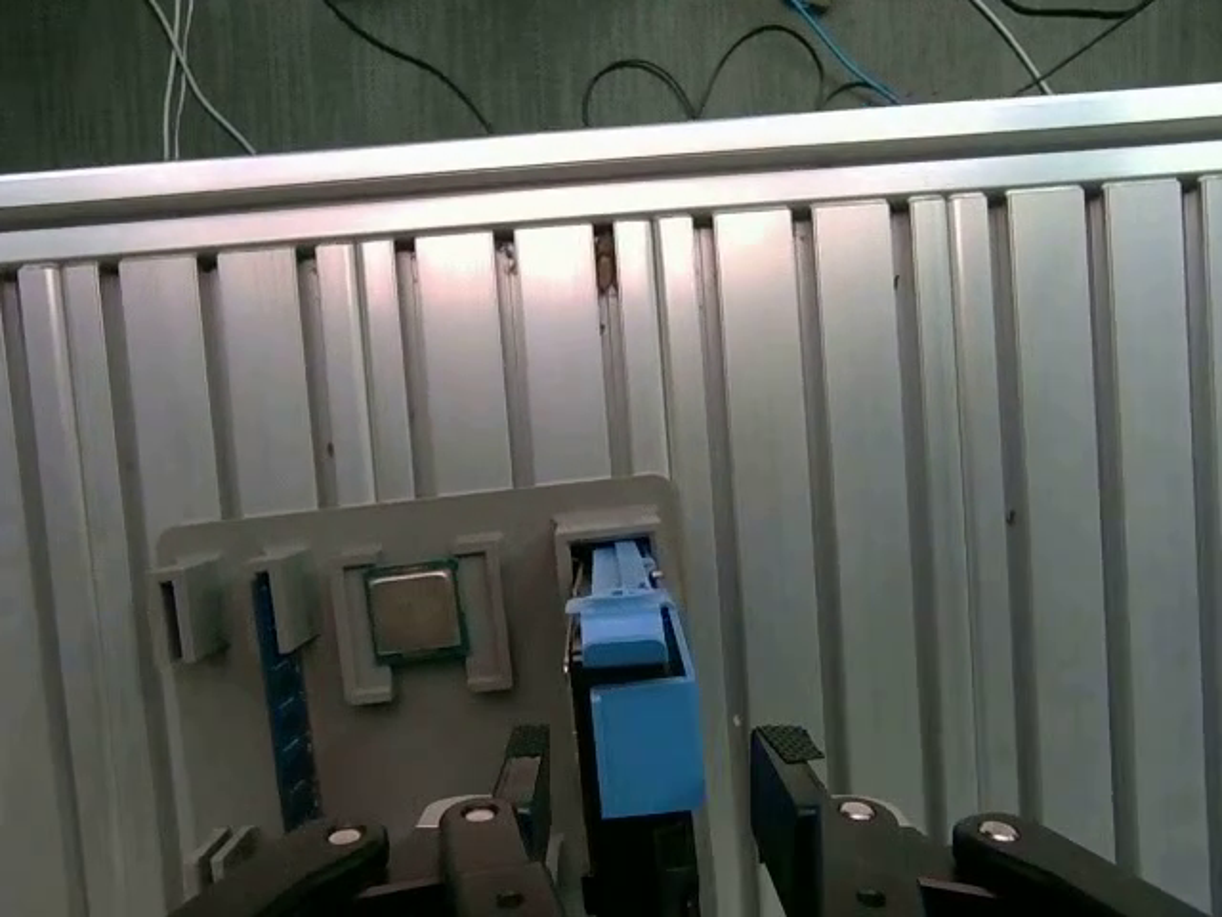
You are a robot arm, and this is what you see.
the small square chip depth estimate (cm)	29
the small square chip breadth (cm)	4
